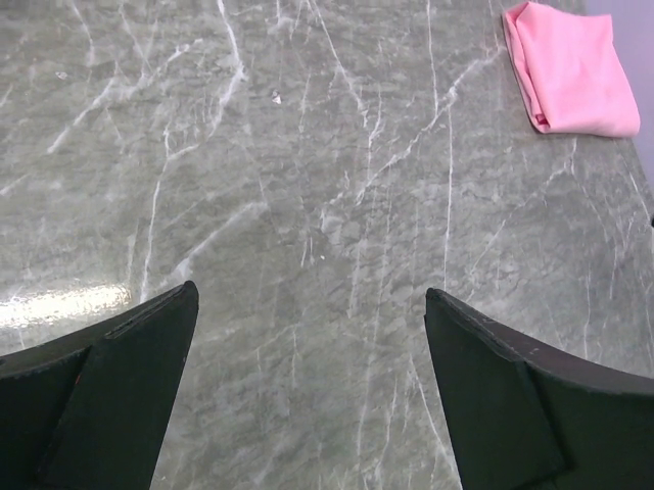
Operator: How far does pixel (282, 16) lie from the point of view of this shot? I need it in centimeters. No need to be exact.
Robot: about 41cm
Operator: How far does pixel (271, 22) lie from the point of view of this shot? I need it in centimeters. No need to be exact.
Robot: about 40cm
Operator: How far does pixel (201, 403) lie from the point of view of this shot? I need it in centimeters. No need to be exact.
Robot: about 30cm
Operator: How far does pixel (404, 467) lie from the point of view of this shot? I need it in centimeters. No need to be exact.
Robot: about 35cm
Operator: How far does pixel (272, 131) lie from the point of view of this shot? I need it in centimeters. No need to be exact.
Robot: about 38cm
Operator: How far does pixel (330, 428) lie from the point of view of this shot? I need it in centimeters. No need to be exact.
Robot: about 33cm
